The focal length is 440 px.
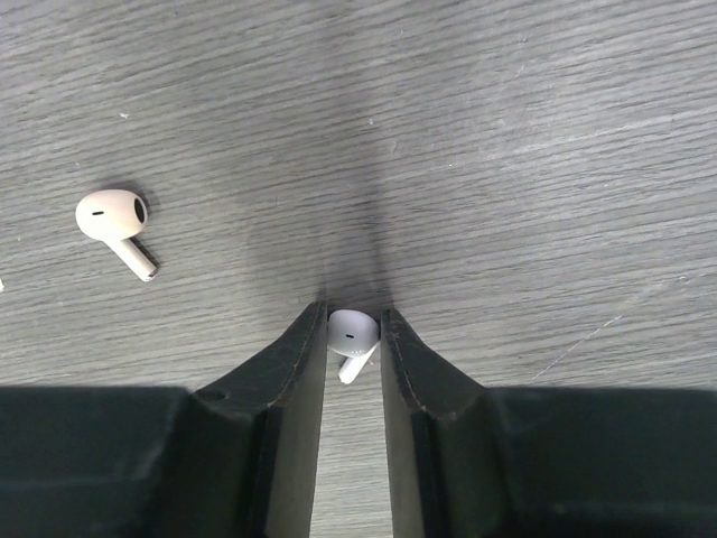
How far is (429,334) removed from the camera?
15.3 cm

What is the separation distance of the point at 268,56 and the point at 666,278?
0.14 metres

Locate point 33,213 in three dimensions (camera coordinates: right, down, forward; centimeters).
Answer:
(-10.4, -1.7, 13.8)

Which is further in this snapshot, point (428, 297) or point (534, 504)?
point (428, 297)

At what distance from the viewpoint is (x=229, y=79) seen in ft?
0.38

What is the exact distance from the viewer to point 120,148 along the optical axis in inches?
4.99

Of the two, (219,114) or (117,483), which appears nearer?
(117,483)

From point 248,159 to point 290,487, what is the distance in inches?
3.46

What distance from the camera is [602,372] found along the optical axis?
15.8 centimetres

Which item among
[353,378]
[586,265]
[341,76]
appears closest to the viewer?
[341,76]

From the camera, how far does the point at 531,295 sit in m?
0.14

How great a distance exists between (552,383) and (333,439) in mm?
89

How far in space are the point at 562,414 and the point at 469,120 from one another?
0.10m

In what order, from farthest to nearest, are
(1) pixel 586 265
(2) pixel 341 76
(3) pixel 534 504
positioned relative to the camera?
(1) pixel 586 265 > (2) pixel 341 76 > (3) pixel 534 504

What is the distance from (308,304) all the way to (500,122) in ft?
0.27

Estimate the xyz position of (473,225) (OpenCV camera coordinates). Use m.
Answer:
(0.034, -0.013, 0.134)

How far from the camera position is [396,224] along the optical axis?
0.13m

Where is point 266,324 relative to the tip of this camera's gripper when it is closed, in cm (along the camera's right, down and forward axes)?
(-3.0, 0.2, 0.5)

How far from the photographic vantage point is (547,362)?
0.513 feet

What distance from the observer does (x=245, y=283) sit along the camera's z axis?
5.76 inches

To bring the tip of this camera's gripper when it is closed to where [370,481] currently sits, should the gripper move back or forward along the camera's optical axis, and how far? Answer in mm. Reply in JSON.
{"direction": "forward", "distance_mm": 41}

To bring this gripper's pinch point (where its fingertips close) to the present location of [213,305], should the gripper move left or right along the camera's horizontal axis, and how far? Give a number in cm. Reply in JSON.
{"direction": "left", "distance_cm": 4.8}

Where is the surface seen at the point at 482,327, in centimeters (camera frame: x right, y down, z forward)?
(4.2, 2.0, 15.1)

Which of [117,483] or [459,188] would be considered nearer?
[117,483]

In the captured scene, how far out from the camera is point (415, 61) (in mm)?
113

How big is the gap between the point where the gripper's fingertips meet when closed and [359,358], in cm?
1.4

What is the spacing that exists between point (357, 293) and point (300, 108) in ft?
0.20
